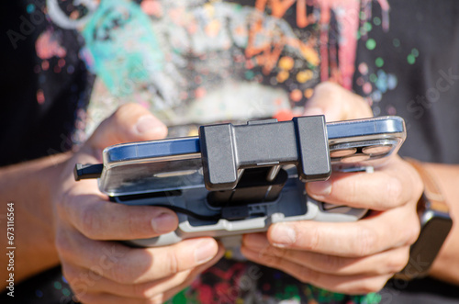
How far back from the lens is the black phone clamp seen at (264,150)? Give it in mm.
about 288 mm

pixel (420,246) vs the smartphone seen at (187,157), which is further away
pixel (420,246)

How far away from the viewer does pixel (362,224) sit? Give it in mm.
about 367 mm

